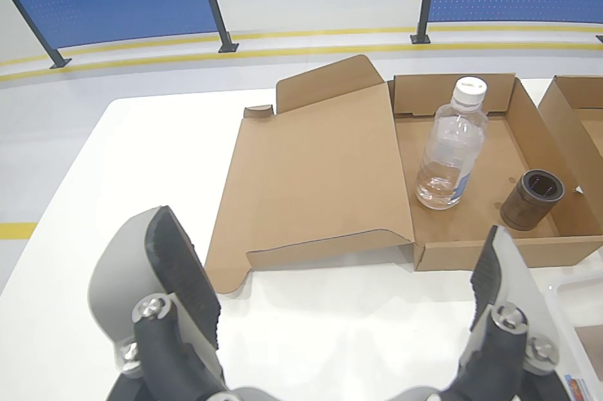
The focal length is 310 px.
Does the bottle at (458,133) fit in 5 in of space side to side? True or false?
true
Who's closer to the camera, the dark cylindrical bearing at (538,189) or the cardboard box at (598,120)?
The dark cylindrical bearing is closer to the camera.
